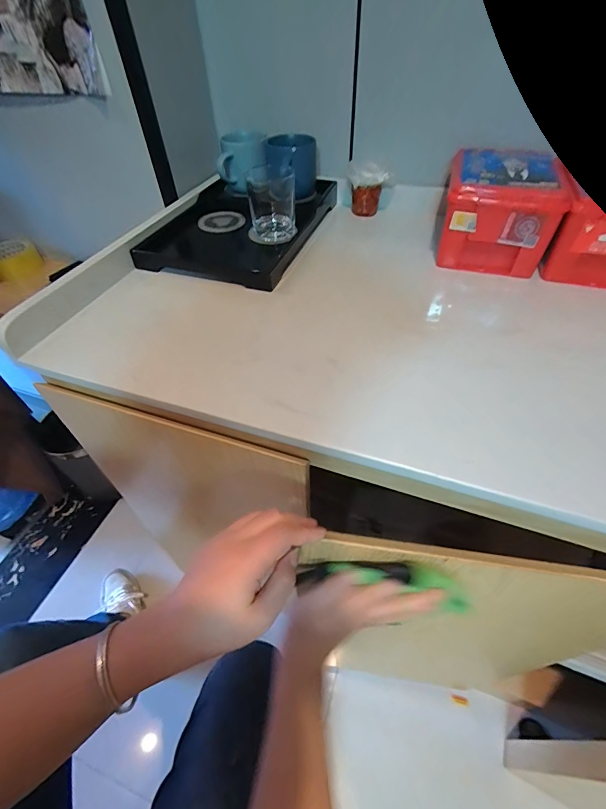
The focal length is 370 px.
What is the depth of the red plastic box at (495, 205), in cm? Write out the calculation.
Opposite edges: (444, 211), (568, 211)
Actual size ≈ 18.8 cm
Apparent size = 568 − 444 = 124 px
Depth = focal length × actual size ÷ apparent size = 370 × 18.8 ÷ 124 = 56.1 cm
